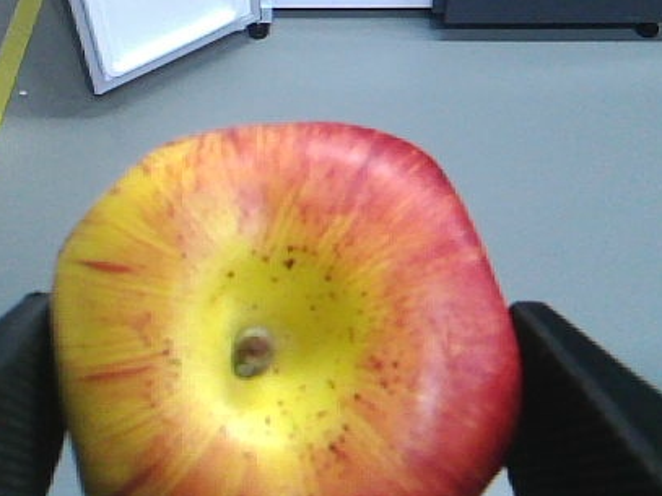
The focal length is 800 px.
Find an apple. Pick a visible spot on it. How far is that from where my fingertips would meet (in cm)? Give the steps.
Where the fingertips would meet: pixel (290, 357), depth ≈ 12.0 cm
Apple: pixel (287, 343), depth ≈ 10.4 cm
Forward = object depth - fingertip depth = 10.4 - 12.0 = -1.6 cm
Right of the fingertips ≈ 0.0 cm
Down from the fingertips ≈ -0.6 cm
Distance = √(forward² + right² + down²) = √((-1.6)² + 0.0² + (-0.6)²) = 1.7 cm
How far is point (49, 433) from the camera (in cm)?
11.5
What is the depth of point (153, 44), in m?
1.543
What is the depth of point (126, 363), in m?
0.100
